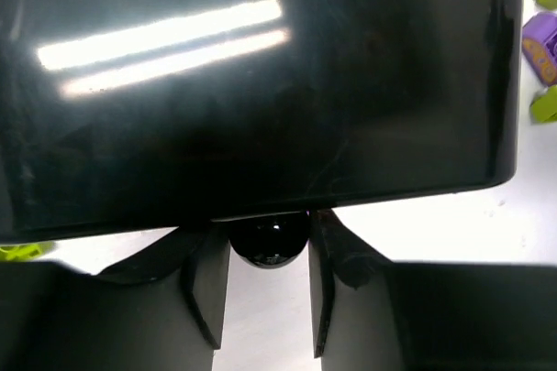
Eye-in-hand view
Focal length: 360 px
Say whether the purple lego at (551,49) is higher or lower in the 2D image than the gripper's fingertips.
higher
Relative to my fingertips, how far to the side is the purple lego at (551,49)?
0.243 metres to the right
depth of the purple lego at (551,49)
0.319 metres
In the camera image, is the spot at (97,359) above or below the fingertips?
below
